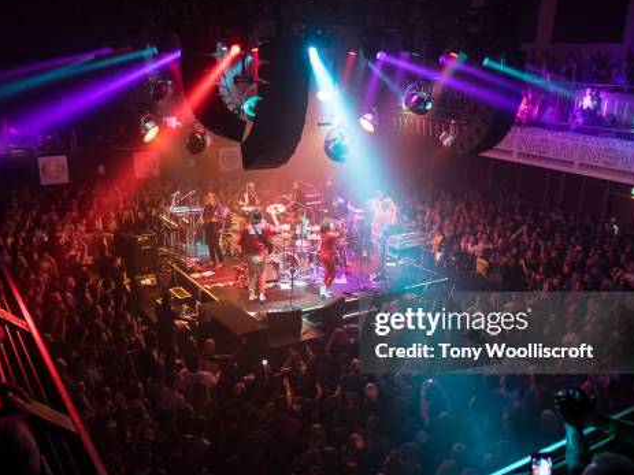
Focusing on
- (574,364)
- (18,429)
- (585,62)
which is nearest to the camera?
(18,429)

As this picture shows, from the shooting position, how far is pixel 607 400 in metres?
6.22

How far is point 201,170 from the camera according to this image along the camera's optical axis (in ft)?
61.3

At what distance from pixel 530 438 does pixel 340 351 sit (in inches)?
93.6

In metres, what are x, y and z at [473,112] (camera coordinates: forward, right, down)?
(6.53, 1.81, -1.45)

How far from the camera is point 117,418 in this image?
5114 millimetres

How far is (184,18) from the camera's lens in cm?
662

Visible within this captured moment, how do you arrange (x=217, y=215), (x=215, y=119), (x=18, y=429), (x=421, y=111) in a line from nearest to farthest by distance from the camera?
(x=18, y=429) → (x=215, y=119) → (x=421, y=111) → (x=217, y=215)

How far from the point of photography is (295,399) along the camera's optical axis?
231 inches

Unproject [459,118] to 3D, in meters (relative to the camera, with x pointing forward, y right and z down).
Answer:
(14.69, 3.71, -3.12)

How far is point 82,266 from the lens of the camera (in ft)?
30.4

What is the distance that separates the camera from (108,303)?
7995 millimetres

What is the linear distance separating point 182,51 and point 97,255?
284 inches

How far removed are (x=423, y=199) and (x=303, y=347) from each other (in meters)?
8.61

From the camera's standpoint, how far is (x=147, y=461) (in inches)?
176

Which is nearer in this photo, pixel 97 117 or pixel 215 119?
pixel 215 119

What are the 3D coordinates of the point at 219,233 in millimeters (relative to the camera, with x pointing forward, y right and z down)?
(12683, -2259, -97)

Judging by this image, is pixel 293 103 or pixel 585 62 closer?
pixel 293 103

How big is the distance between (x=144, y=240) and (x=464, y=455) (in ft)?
27.3

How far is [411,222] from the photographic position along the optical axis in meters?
14.7

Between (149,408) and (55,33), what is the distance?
555 inches

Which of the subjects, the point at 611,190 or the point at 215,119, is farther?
the point at 611,190

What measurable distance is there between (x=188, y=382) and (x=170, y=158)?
13388 millimetres
